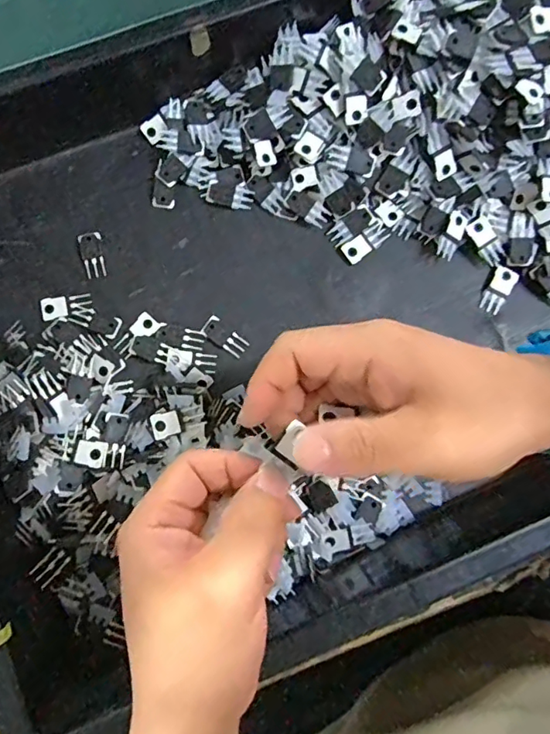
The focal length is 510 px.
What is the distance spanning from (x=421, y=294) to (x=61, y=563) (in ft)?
0.980

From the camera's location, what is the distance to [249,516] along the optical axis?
0.211m

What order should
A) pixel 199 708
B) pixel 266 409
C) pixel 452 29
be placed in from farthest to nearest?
pixel 452 29 → pixel 266 409 → pixel 199 708

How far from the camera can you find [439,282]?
1.230ft

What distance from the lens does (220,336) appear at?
1.150ft

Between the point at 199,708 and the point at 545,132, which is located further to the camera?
the point at 545,132

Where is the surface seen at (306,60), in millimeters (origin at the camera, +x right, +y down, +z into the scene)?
(21, -208, 337)

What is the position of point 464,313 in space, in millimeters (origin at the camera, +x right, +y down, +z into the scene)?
(134, -39, 375)

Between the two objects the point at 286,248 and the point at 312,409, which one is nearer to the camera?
the point at 312,409

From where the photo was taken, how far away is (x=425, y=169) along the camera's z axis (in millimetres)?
351

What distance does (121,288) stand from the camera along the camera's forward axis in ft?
1.136

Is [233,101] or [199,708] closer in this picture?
[199,708]

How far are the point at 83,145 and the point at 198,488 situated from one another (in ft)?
0.893

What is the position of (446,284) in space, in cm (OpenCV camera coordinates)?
(12.2, -6.0, 37.6)

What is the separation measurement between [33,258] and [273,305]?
175 mm

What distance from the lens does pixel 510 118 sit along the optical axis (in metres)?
0.346

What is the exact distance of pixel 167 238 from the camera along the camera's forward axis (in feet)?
1.177

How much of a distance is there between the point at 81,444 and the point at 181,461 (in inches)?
3.90

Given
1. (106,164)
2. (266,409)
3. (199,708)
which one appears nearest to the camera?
(199,708)

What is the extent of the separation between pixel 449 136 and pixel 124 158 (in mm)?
227

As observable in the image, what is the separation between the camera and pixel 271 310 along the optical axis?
359 millimetres

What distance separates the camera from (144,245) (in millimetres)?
355

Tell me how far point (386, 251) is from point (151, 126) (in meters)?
0.194
